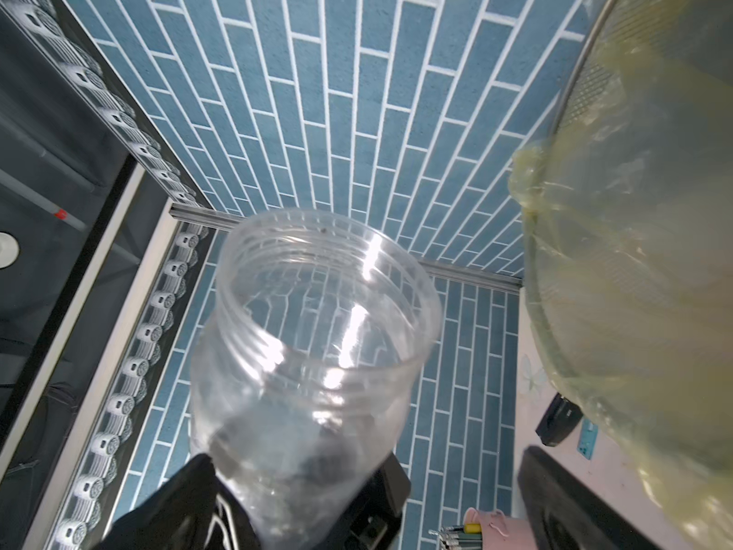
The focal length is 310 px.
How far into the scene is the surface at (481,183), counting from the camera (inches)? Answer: Somewhere near 21.1 in.
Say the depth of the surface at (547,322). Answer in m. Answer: Around 0.198 m.
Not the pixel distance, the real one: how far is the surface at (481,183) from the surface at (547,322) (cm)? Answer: 38.7 cm or so.
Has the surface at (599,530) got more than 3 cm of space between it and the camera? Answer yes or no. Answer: yes
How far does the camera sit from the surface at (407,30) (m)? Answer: 0.345 m, roughly.
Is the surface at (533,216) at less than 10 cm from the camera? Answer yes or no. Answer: no
